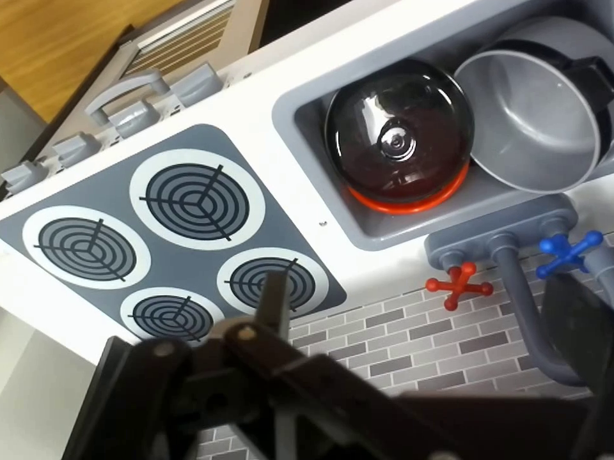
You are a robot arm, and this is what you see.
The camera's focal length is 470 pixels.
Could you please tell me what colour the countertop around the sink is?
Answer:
The countertop is white.
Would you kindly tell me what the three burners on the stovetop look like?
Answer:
There are actually four burners, with dark rings on white circles.
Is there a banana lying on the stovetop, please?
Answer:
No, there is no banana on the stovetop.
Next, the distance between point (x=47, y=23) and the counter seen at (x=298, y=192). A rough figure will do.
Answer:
74 cm
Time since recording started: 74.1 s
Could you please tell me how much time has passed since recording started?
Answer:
It has been 74.1 seconds since recording started.
